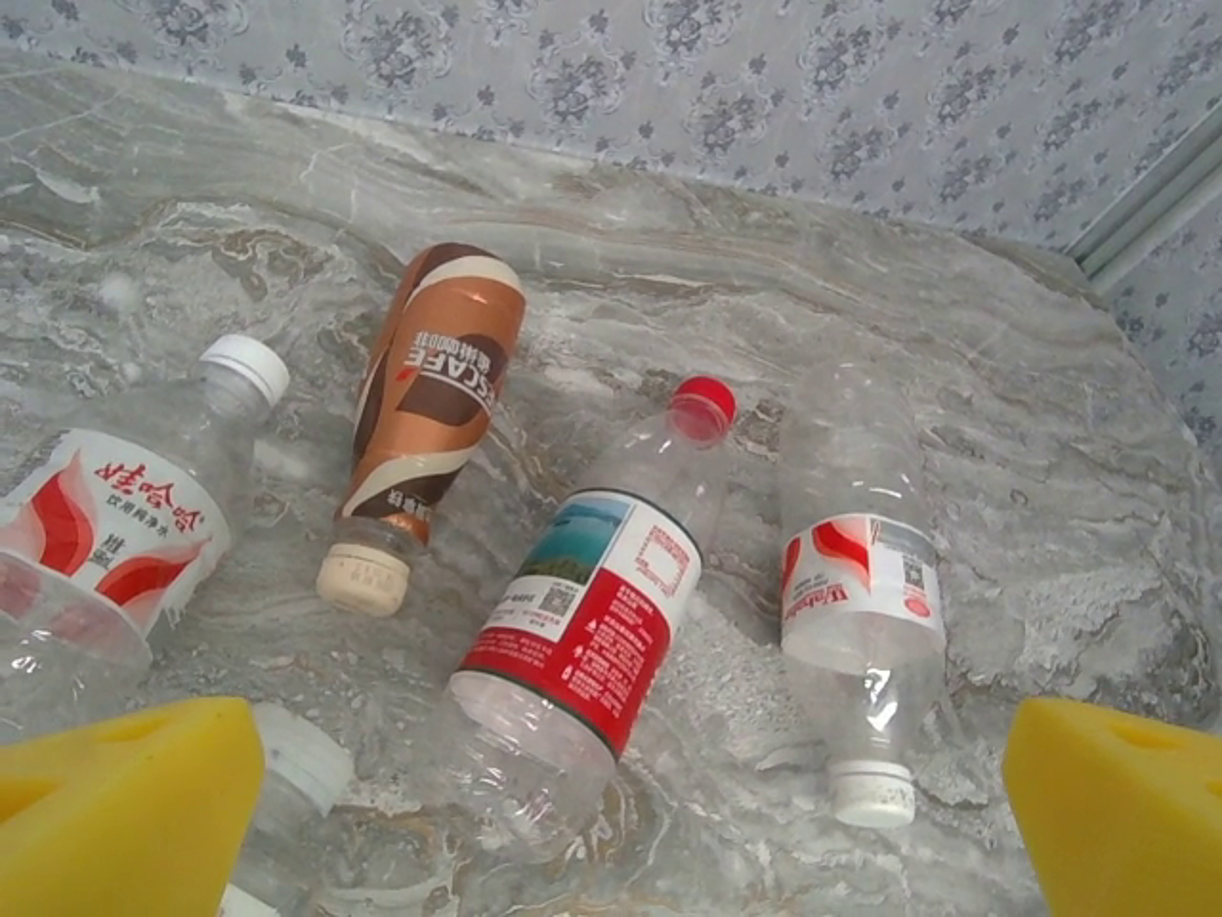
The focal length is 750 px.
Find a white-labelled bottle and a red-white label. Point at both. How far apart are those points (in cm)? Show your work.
White-labelled bottle: at (863, 639), depth ≈ 30.7 cm
Red-white label: at (583, 625), depth ≈ 26.1 cm
Difference across the image ≈ 11.4 cm
Depth difference = 30.7 - 26.1 = 4.6 cm
Total distance = √(difference across the image² + depth difference²) = √(11.4² + 4.6²) = 12.3 cm
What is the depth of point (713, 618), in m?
0.352
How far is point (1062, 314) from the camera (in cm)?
63.0
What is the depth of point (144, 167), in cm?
38.2
